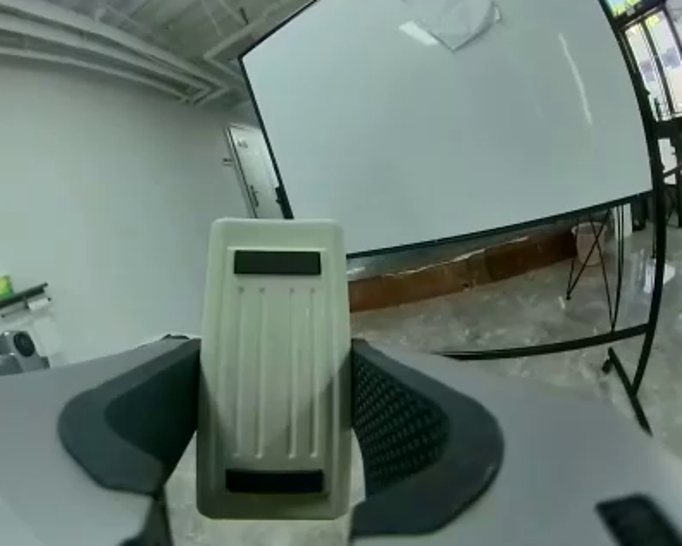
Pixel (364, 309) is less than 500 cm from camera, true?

Yep

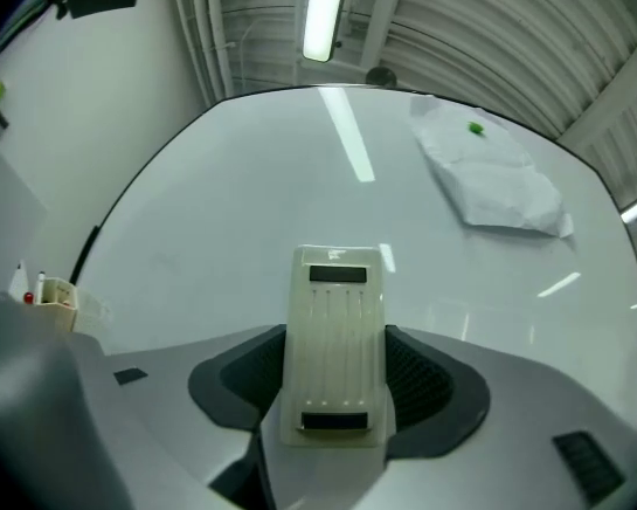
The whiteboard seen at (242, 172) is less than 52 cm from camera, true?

Yep

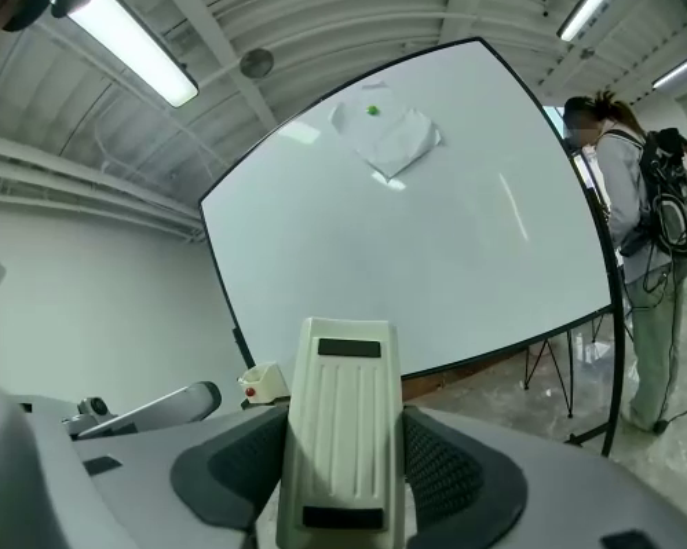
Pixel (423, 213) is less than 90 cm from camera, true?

Yep

